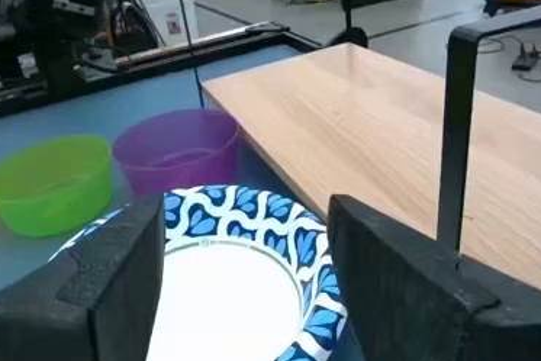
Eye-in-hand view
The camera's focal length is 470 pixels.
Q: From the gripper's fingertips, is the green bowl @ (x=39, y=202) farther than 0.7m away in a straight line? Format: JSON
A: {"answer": false}
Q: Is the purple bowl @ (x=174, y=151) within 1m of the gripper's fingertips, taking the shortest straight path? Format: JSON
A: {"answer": true}
